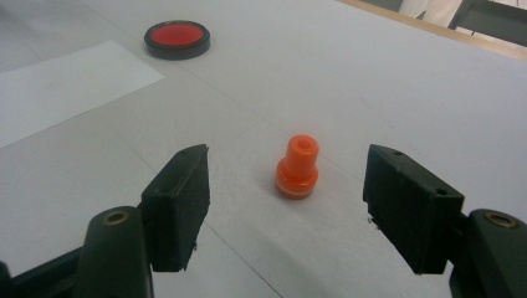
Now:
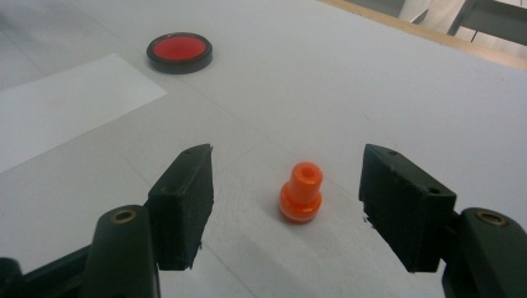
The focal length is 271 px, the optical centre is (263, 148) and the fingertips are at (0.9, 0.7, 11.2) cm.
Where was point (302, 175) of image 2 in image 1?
[299, 147]
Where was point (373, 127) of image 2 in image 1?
[371, 110]
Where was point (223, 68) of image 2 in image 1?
[220, 55]
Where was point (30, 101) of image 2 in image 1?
[27, 83]
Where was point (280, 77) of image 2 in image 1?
[277, 63]
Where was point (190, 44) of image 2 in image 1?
[188, 31]
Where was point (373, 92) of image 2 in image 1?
[372, 78]
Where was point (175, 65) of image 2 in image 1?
[173, 50]
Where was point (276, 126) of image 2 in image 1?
[273, 108]
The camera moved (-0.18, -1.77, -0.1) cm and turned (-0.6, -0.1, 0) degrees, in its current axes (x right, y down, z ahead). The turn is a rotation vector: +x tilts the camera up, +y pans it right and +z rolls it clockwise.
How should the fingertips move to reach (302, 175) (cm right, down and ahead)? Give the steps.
Match in image 1: (299, 147)
Lens distortion: small
With the camera's turn undone = (299, 147) rotated by (0.6, 0.1, 0) degrees = (299, 144)
Shift in y = 144 - 175 = -31 px
Pixels from centre = 144 - 148 = -4 px
Depth = (focal length * move down - pixels from centre * move ahead) / shift = (271 * (-1.77) - (-4) * (-0.1)) / (-31) = (-479.67 - 0.4) / (-31) = -480.07 / (-31) = 15.5 cm
Right of the camera = (x - centre x) * depth / focal length = (302 - 263) * 15.5 / 271 = 2.2 cm
Down from the camera = (y - centre y) * depth / focal length = (175 - 148) * 15.5 / 271 = 1.5 cm
From the fingertips = (right, down, depth) - fingertips = (2.2, 1.5, 15.5) - (0.9, 0.7, 11.2) = (1.3, 0.8, 4.3) cm
Between the fingers? no
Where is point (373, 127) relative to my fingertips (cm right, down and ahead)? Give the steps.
Match in image 1: (371, 110)
Lens distortion: small
With the camera's turn undone = (371, 110) rotated by (0.6, 0.1, 0) degrees = (372, 107)
Shift in y = 107 - 127 = -20 px
Pixels from centre = 107 - 148 = -41 px
Depth = (focal length * move down - pixels from centre * move ahead) / shift = (271 * (-1.77) - (-41) * (-0.1)) / (-20) = (-479.67 - 4.1) / (-20) = -483.77 / (-20) = 24.2 cm
Right of the camera = (x - centre x) * depth / focal length = (373 - 263) * 24.2 / 271 = 9.8 cm
Down from the camera = (y - centre y) * depth / focal length = (127 - 148) * 24.2 / 271 = -1.9 cm
From the fingertips = (right, down, depth) - fingertips = (9.8, -1.9, 24.2) - (0.9, 0.7, 11.2) = (8.9, -2.6, 13.0) cm
Between the fingers? no
